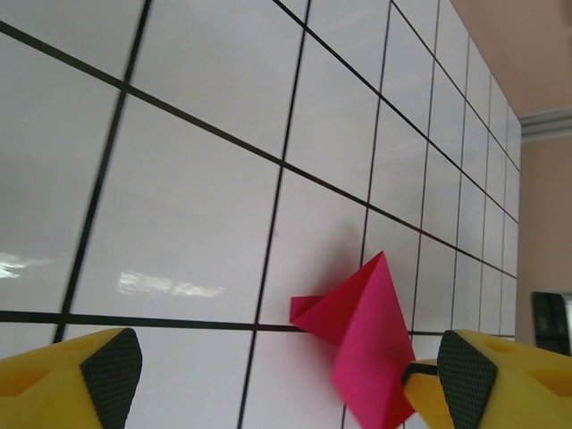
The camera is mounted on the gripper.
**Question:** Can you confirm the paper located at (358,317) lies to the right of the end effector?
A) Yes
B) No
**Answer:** A

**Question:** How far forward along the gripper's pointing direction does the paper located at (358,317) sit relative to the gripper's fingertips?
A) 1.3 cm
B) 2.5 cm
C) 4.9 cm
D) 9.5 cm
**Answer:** D

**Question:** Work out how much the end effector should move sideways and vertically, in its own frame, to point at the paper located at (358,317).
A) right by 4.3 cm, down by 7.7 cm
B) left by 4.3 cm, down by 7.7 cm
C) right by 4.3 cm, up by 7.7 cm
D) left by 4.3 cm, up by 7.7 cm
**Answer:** A

